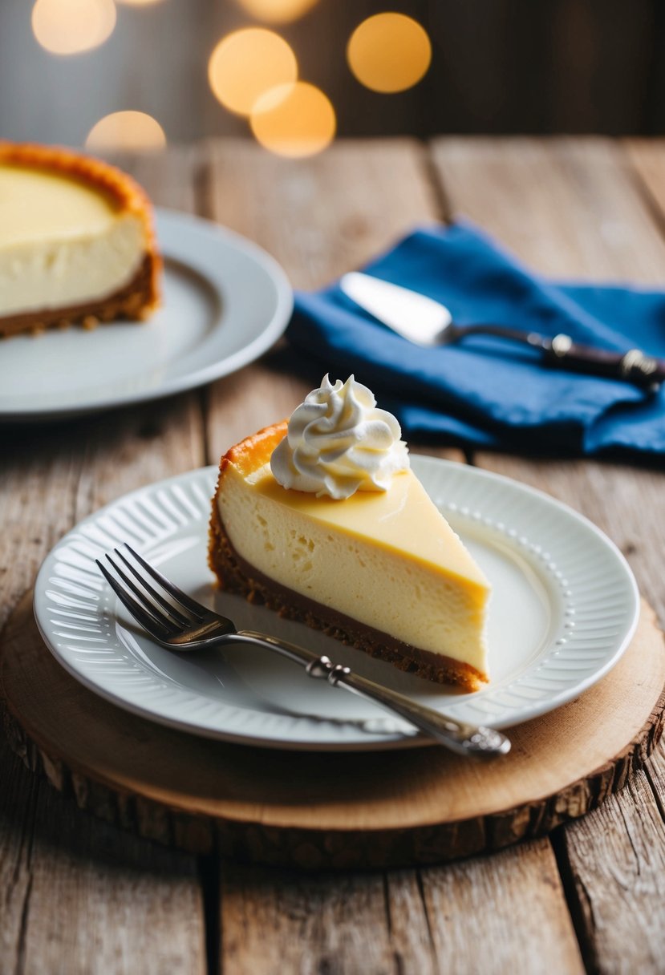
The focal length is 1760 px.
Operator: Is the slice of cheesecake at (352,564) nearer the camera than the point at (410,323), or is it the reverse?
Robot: The slice of cheesecake at (352,564).
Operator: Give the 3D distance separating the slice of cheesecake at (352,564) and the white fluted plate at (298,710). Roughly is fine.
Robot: About 7 cm.
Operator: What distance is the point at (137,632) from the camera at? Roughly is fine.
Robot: About 62 cm.
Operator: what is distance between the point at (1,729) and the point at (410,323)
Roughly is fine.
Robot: About 35 cm.
